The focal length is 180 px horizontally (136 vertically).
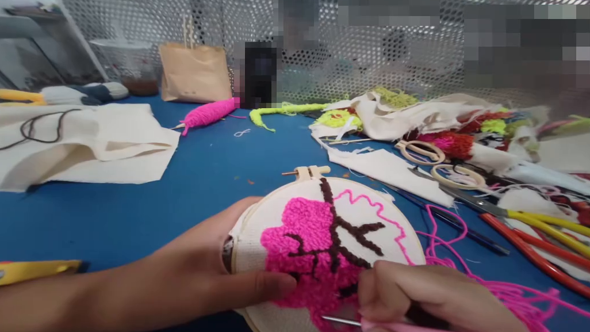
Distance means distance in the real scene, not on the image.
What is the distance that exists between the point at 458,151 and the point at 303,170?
0.33 meters

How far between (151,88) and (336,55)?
2.20 m

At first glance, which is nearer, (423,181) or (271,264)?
(271,264)

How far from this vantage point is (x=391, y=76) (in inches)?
99.33

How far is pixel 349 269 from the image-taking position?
14.2 cm

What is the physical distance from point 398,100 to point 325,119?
0.19 metres

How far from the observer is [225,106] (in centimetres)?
35.1

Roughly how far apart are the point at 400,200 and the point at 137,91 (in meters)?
0.57

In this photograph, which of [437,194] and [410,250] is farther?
[437,194]

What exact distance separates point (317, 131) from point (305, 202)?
0.27 meters

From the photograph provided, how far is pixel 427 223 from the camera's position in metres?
0.24

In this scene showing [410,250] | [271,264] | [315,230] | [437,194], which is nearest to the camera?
[271,264]

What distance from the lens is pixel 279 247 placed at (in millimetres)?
128

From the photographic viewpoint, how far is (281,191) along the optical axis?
0.15 meters

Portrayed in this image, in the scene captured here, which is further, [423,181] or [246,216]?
[423,181]

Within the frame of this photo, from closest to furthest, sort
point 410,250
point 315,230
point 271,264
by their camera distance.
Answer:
point 271,264
point 315,230
point 410,250

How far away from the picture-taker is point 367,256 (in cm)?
15.2

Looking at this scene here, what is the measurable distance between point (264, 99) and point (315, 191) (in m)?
0.36

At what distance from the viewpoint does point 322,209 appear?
0.502 ft

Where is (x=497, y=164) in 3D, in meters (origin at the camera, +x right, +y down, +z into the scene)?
(0.327, -0.004, 0.336)

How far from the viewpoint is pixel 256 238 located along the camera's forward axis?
4.95 inches

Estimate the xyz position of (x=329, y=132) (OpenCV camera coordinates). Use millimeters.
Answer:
(68, -90, 377)

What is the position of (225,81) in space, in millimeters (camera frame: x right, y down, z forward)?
(-155, -244, 384)
